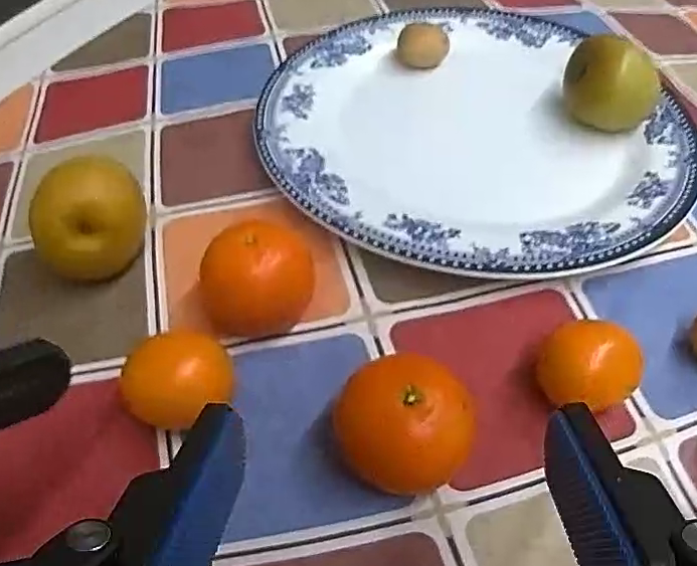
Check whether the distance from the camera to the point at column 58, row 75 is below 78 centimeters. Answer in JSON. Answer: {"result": true}
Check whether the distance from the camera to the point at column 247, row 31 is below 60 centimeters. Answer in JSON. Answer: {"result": true}
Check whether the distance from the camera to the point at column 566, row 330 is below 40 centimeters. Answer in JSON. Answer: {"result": true}
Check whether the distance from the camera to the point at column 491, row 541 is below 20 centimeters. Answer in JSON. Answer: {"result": true}
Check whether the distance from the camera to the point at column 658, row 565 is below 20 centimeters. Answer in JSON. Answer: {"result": true}
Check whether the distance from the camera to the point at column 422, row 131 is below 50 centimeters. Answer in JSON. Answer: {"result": true}
